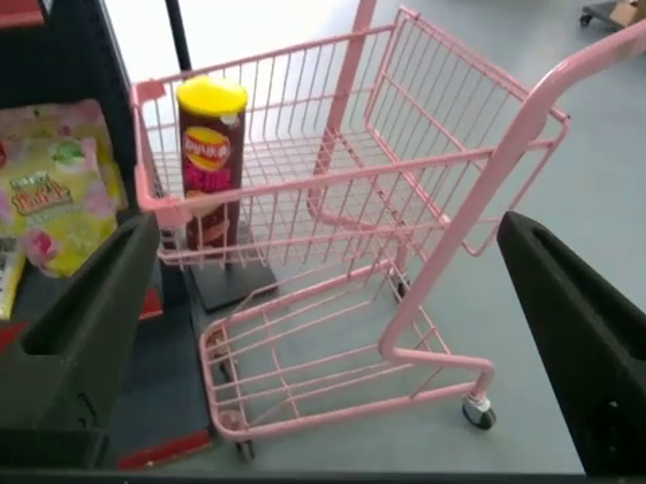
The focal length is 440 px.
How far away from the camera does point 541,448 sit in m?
1.055

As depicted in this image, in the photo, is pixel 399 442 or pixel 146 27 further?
pixel 146 27

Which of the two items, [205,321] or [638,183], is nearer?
[205,321]

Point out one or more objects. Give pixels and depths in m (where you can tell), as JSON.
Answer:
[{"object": "can", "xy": [211, 141], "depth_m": 0.420}, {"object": "cart", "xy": [401, 202]}]

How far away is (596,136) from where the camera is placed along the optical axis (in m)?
1.938

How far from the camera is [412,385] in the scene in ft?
3.566

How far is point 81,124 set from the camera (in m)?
0.615

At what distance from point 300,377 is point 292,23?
7.582 ft

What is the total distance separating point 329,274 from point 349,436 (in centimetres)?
45.0

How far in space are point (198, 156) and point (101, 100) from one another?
297mm

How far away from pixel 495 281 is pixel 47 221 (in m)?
1.212

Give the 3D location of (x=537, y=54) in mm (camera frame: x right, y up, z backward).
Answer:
(1224, 1083, -2624)

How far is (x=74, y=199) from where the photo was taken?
0.566 metres

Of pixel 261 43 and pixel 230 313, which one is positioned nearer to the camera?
pixel 230 313

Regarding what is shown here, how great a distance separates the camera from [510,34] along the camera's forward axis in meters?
2.797

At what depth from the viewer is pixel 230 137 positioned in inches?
16.76

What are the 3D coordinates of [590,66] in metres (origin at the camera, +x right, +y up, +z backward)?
(0.251, 0.167, -0.435)

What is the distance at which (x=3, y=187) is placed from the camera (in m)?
0.546
